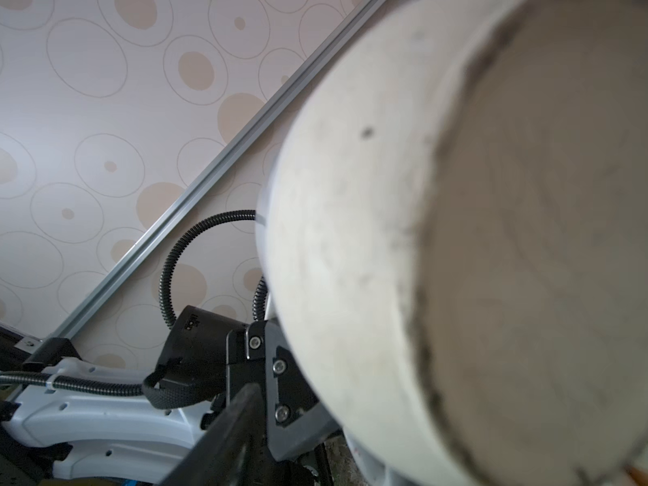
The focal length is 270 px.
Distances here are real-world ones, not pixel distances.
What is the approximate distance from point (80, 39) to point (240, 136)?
26.2 centimetres

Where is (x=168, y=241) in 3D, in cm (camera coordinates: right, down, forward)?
(-30.9, -0.4, 57.5)

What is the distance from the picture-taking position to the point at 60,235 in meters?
0.536

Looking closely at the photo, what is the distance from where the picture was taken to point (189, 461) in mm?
64

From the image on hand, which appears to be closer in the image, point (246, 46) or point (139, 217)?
point (246, 46)

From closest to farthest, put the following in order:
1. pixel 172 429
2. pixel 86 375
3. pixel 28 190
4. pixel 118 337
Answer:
pixel 172 429 < pixel 86 375 < pixel 28 190 < pixel 118 337

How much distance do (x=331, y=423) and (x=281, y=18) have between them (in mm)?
614

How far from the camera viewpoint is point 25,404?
0.878 ft

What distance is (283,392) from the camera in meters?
0.154

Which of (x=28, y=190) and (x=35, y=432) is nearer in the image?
(x=35, y=432)

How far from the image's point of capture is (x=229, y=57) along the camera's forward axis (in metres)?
0.513

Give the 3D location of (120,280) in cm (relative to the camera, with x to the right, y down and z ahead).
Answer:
(-38.9, 6.6, 55.8)

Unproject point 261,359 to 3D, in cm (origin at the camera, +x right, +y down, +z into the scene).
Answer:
(-3.7, 6.6, 17.0)

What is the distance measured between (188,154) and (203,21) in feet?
0.705

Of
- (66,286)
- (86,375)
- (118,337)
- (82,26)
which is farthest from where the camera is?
(118,337)

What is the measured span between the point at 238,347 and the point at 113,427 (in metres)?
0.202

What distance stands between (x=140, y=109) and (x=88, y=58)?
0.090 m

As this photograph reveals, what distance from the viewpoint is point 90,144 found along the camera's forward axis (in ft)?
1.659

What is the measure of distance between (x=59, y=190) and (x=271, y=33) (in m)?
0.460

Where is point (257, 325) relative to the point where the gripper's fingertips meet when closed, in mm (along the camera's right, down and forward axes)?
(-47, -2, 76)

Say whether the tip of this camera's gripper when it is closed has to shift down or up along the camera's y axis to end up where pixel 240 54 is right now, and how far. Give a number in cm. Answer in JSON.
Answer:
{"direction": "up", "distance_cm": 37.6}

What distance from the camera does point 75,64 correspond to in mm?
470

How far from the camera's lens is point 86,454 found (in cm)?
30.6

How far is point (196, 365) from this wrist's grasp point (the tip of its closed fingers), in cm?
17.1

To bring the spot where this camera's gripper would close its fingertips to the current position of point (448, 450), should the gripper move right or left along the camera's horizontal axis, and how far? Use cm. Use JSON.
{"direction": "right", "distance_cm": 1.6}

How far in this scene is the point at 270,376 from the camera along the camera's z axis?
0.521 ft

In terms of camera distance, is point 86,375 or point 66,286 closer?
point 86,375
